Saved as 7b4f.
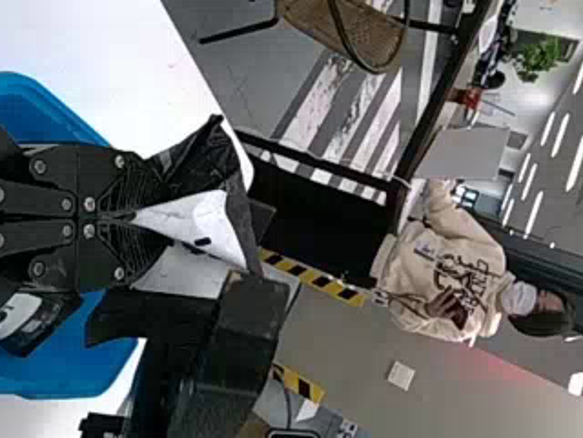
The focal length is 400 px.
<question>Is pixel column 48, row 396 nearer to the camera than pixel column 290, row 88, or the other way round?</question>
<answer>Pixel column 48, row 396.</answer>
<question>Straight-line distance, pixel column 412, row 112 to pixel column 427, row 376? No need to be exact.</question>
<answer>Around 4.4m.</answer>
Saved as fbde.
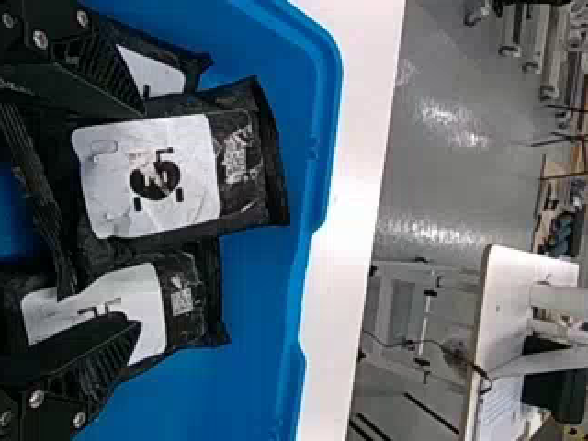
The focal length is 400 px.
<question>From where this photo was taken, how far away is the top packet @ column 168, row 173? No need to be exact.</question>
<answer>Around 0.2m.</answer>
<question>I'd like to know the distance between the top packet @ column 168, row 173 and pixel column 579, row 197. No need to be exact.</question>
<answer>Around 5.8m.</answer>
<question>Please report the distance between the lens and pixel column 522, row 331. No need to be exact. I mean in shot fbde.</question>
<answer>Around 1.2m.</answer>
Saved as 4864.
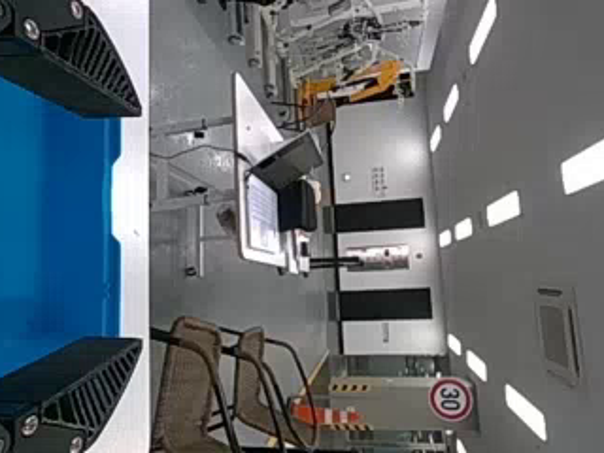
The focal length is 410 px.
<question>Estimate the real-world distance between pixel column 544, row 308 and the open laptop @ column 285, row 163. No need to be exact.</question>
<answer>Around 3.7m.</answer>
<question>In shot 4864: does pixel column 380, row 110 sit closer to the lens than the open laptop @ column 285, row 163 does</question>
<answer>Nope.</answer>
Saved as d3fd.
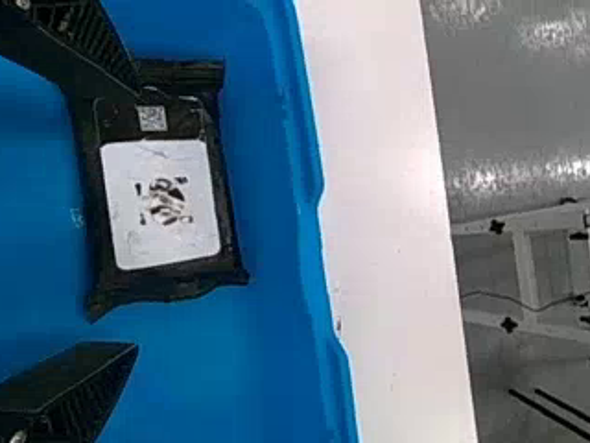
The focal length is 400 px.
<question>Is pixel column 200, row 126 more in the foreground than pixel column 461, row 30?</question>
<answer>Yep.</answer>
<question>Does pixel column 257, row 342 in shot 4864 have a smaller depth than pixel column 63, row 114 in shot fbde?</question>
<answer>Nope.</answer>
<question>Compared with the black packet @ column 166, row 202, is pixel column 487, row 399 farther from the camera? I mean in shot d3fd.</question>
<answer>Yep.</answer>
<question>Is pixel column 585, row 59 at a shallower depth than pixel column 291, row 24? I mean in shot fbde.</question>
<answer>Nope.</answer>
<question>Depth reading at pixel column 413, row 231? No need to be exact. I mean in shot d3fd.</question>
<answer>Around 0.4m.</answer>
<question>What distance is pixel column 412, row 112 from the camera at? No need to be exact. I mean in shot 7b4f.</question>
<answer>Around 5.8m.</answer>
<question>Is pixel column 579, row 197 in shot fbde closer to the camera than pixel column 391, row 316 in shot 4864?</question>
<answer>Yep.</answer>
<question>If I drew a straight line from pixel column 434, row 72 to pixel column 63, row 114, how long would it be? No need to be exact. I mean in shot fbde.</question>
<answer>Around 2.3m.</answer>
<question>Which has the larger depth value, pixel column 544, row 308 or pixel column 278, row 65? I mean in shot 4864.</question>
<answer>Pixel column 278, row 65.</answer>
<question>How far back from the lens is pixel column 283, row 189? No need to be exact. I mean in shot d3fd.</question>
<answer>Around 0.2m.</answer>
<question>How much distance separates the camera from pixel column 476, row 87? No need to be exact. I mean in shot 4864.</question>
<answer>Around 5.8m.</answer>
